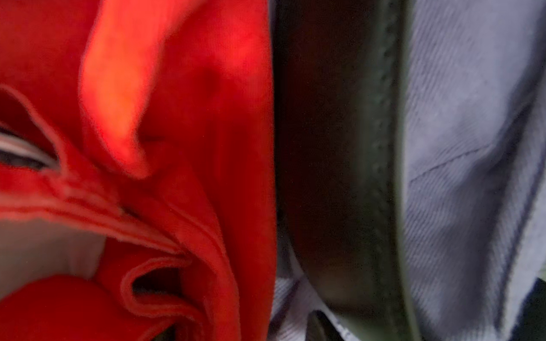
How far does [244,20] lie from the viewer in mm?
78

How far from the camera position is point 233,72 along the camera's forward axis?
0.084 m

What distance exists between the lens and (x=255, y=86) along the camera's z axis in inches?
3.31

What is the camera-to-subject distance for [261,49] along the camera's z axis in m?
0.081

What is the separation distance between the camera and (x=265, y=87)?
0.276 ft

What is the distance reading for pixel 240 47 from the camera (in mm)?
81

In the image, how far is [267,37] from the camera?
8.0cm

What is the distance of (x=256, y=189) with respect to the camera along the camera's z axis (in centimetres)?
9.2
